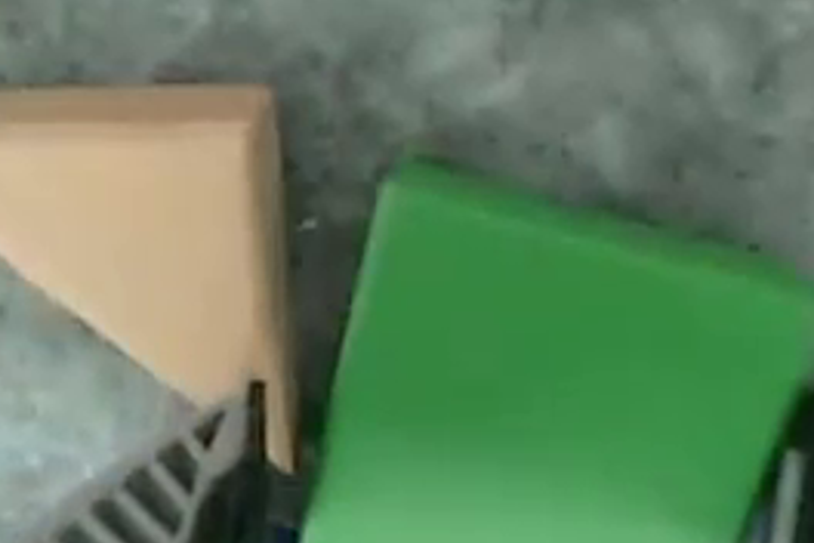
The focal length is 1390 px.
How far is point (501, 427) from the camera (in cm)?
11.1
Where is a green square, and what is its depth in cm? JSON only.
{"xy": [568, 387], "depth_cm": 10.9}
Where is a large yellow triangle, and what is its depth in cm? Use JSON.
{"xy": [131, 202], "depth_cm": 11.1}
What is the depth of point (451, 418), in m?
0.111
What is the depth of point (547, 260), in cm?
10.6
